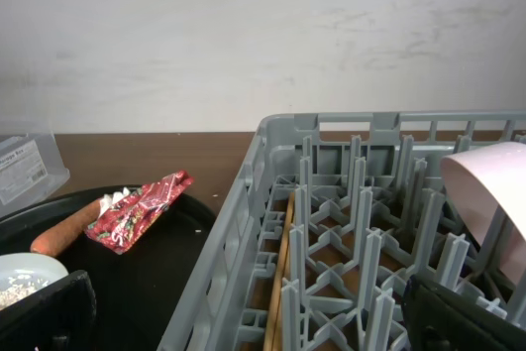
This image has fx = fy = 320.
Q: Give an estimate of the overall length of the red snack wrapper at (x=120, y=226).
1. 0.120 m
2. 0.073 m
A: 1
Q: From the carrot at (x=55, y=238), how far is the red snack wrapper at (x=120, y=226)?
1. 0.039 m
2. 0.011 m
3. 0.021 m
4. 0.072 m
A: 4
